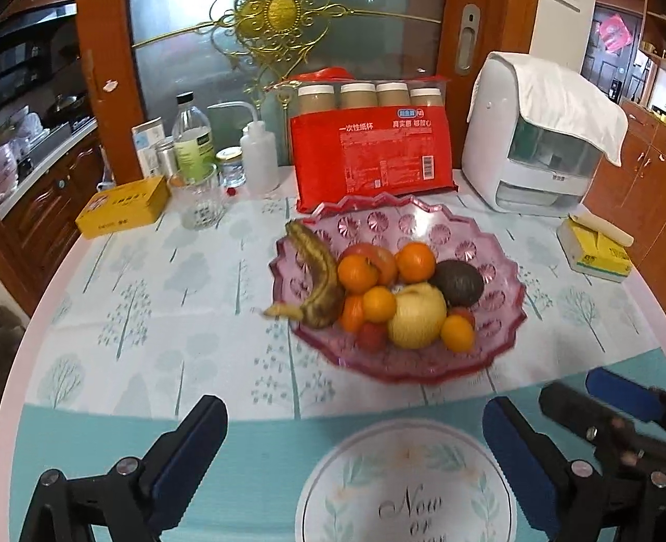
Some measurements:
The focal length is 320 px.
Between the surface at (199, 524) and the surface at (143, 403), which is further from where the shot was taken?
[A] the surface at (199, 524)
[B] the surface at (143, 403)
[B] the surface at (143, 403)
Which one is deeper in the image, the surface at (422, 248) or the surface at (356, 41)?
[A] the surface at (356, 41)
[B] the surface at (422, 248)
[A] the surface at (356, 41)
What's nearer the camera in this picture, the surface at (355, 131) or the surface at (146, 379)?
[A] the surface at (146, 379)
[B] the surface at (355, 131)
[A] the surface at (146, 379)
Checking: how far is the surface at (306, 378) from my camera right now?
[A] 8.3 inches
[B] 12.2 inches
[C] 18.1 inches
[B] 12.2 inches
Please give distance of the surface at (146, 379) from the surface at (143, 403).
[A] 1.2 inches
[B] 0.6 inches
[A] 1.2 inches
